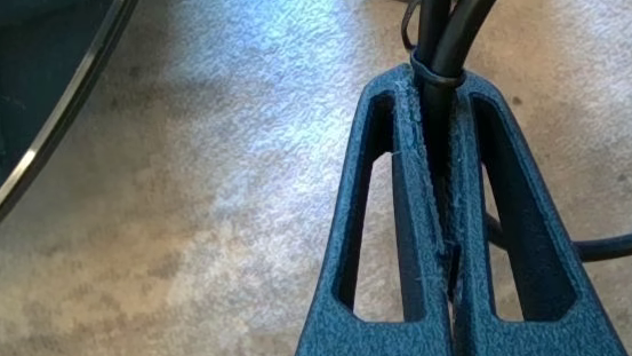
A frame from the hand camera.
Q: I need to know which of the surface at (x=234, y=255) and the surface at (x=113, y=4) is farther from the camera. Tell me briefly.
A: The surface at (x=234, y=255), by depth.
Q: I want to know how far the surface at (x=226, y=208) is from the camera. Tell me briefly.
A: Roughly 76.8 cm.
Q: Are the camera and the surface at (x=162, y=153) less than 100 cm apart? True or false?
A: True
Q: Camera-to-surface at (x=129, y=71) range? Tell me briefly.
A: About 79.0 cm from the camera.
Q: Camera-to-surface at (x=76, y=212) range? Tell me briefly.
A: 79.2 cm or so.
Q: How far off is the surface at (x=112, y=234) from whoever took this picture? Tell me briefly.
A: Approximately 78.4 cm.
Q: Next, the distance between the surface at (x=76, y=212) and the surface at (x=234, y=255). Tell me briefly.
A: Straight line: 17.4 cm.
